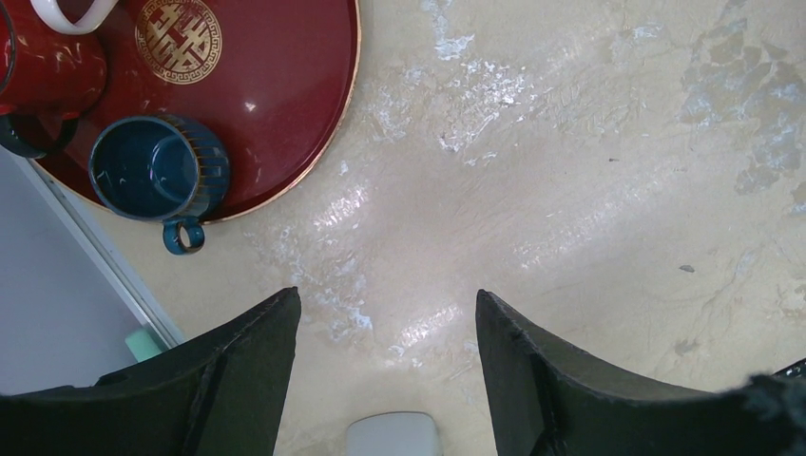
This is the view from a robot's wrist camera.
Q: If I draw an arrow from the blue mug located at (x=157, y=176) to the gripper, does it point left or right?
A) left
B) right
A: B
Q: Cropping away the half of the image with the blue mug located at (x=157, y=176), which half would be kept, right or left?
A) left
B) right
A: B
